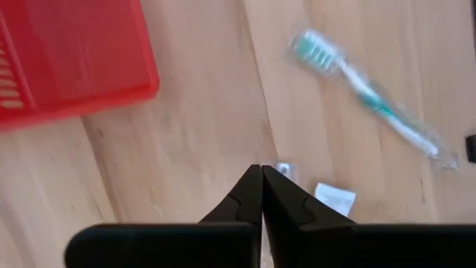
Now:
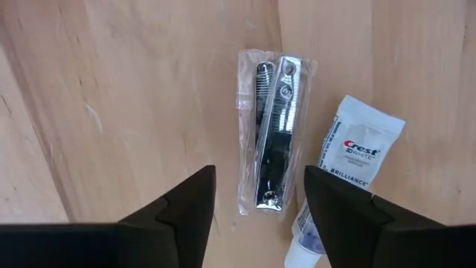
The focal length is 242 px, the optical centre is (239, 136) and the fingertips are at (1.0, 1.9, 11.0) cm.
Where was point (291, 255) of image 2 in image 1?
out of view
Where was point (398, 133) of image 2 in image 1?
[353, 199]
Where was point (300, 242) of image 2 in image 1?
out of view
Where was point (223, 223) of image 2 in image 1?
out of view
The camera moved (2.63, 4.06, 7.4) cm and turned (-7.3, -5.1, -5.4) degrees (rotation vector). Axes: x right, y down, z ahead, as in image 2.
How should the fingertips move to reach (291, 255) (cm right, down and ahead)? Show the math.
Match in image 1: out of view, so can't triangulate
Depth ≈ 13.7 cm
Right of the camera = (x − centre x) × depth / focal length = (291 − 239) × 13.7 / 242 = 2.9 cm
Down from the camera = (y − centre y) × depth / focal length = (255 − 136) × 13.7 / 242 = 6.7 cm
From the fingertips = (right, down, depth) − fingertips = (2.9, 6.7, 13.7) − (1.0, 1.9, 11.0) = (1.9, 4.8, 2.7) cm
Would closing now pinch that exact spot? no
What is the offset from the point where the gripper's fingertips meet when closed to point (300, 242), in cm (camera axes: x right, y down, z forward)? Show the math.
Match in image 1: out of view, so can't triangulate
Depth ≈ 13.0 cm
Right of the camera = (x − centre x) × depth / focal length = (300 − 239) × 13.0 / 242 = 3.3 cm
Down from the camera = (y − centre y) × depth / focal length = (242 − 136) × 13.0 / 242 = 5.7 cm
From the fingertips = (right, down, depth) − fingertips = (3.3, 5.7, 13.0) − (1.0, 1.9, 11.0) = (2.3, 3.8, 2.0) cm
Would closing now pinch that exact spot? no
